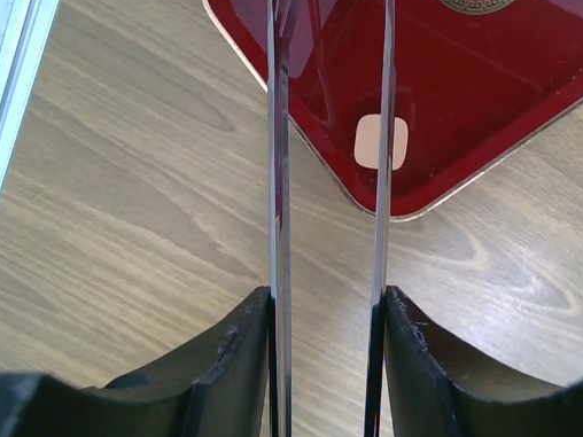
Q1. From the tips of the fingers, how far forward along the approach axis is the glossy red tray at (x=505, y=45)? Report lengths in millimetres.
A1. 138 mm ahead.

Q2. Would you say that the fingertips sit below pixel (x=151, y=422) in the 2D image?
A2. No.

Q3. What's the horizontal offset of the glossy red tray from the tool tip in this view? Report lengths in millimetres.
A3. Probably 90 mm right.

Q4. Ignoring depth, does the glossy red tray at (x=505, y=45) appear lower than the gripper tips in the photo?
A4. No.

